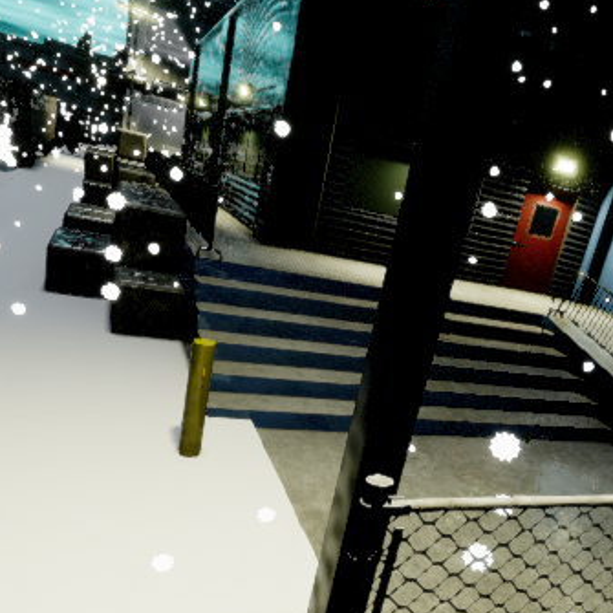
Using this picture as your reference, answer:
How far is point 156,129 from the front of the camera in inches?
1825

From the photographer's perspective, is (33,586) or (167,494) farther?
(167,494)

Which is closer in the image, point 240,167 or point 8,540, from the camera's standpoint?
point 8,540

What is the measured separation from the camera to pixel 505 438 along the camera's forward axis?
10.5ft

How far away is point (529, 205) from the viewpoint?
1340 cm

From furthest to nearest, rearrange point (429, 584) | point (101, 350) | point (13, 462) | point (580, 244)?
point (580, 244), point (101, 350), point (13, 462), point (429, 584)

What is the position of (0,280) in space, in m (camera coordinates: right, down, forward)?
(-5.01, -0.32, 10.86)

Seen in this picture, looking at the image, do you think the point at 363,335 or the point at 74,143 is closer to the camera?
the point at 363,335

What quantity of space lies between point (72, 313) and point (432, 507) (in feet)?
29.5

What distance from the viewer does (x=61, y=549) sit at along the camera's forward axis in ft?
13.8

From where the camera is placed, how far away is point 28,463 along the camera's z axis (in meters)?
5.27

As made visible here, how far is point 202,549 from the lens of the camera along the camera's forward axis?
441 cm

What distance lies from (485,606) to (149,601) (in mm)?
2603

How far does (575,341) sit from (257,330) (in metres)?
5.76

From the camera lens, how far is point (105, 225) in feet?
47.8

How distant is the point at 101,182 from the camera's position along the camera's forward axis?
77.5 ft

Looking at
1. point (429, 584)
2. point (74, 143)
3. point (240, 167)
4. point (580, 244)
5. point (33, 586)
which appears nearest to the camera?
point (33, 586)

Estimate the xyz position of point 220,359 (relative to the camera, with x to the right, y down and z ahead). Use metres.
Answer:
(-1.06, 0.73, 7.78)

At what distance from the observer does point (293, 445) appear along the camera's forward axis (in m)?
6.76

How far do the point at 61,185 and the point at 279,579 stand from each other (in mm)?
26023

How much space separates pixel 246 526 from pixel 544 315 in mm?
8111

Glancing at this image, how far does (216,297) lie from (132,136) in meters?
15.9

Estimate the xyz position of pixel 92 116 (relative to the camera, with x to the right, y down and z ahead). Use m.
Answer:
(-15.19, -13.49, 48.36)
